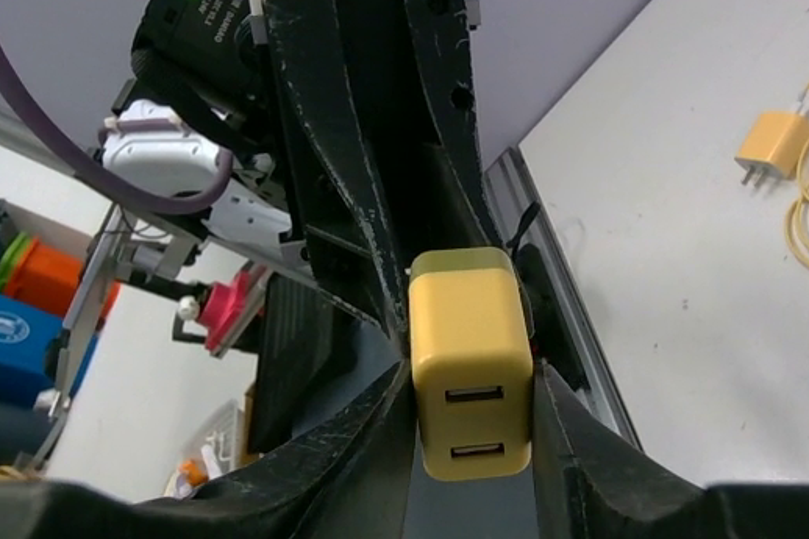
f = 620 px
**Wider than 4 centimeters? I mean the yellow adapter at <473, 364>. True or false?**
False.

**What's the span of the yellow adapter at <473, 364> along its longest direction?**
From one end to the other, the yellow adapter at <473, 364> is roughly 5.6 centimeters.

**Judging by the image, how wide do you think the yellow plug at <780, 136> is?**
The yellow plug at <780, 136> is roughly 4.1 centimeters across.

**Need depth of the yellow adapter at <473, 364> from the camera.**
From where the picture was taken, the yellow adapter at <473, 364> is about 12.9 centimeters away.

